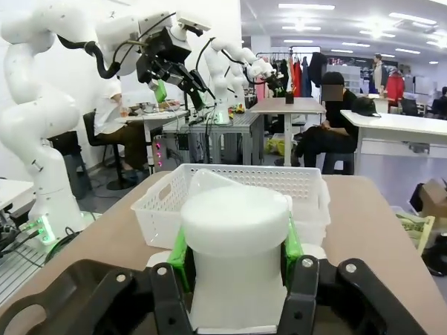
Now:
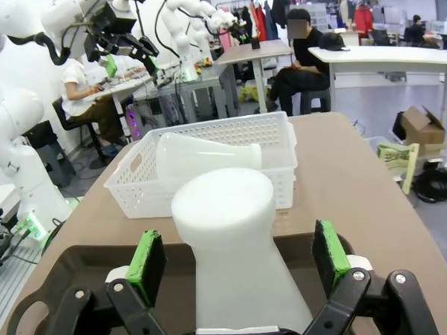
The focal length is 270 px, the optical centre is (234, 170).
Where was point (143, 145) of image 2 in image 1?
[174, 177]
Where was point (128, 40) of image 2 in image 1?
[180, 70]
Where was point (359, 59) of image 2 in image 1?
[388, 127]
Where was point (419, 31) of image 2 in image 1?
[446, 103]
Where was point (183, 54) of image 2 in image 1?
[219, 96]
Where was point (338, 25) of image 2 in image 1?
[370, 90]
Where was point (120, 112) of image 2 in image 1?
[148, 140]
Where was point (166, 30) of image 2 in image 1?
[207, 70]
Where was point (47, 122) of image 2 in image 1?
[75, 132]
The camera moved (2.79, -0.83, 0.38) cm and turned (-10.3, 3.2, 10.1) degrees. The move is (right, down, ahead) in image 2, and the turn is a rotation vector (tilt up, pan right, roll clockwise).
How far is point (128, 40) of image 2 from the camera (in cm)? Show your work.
Same point in image 1: (180, 70)
Lens distortion: too large to triangulate
Estimated depth ~ 44.0 cm
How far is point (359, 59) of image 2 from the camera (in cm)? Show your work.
Same point in image 1: (388, 127)
Lens distortion: too large to triangulate
Estimated depth ~ 130.1 cm
